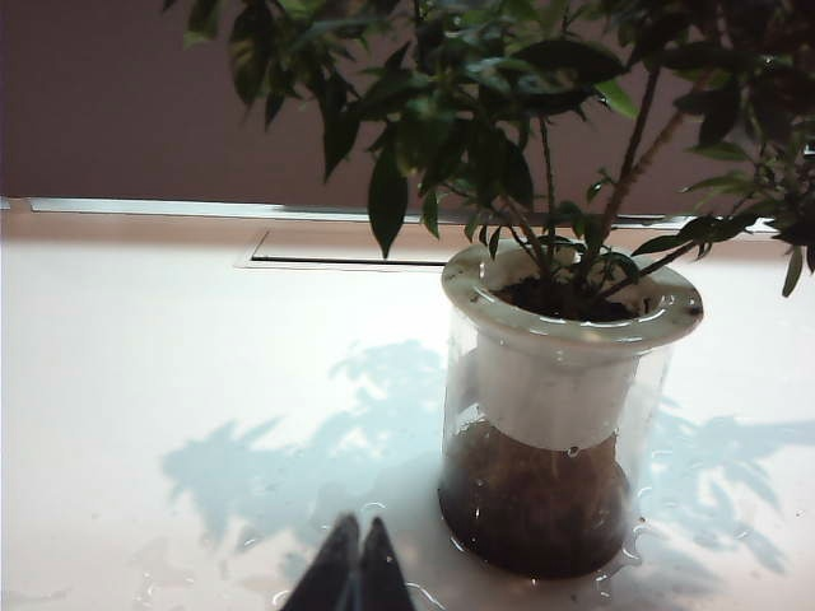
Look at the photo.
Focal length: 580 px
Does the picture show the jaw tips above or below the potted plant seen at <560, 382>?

Below.

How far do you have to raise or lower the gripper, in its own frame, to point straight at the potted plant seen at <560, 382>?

Down 2.4 in.

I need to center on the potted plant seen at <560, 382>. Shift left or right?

right

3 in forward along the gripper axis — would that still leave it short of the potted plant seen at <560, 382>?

Yes.

